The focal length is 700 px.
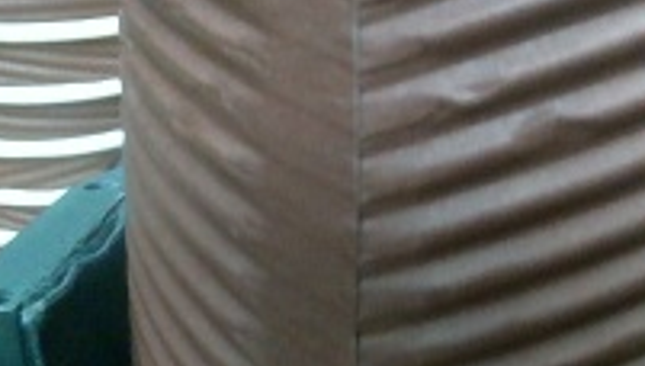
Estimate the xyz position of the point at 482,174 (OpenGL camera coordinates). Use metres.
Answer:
(0.011, 0.001, -0.046)

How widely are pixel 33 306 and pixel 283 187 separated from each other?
0.031 meters

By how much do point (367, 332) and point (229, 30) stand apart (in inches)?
0.91

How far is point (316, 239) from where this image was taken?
49 mm

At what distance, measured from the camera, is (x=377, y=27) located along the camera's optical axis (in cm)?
4.3

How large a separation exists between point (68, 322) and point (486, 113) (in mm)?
47

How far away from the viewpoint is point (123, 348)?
3.16 inches

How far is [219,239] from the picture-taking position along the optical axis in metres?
0.054

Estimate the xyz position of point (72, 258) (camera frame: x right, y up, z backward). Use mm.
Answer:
(-25, -7, -73)

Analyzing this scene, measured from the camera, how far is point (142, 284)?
0.219 feet

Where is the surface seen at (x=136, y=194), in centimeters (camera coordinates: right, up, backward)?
(-1.7, -0.1, -6.5)

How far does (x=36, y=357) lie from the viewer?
0.067 m

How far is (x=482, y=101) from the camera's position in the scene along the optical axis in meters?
0.045

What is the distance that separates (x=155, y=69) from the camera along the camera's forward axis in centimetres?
5.7

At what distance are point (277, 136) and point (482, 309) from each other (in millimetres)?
19

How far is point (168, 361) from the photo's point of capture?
65 mm

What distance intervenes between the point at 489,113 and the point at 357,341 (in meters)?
0.018
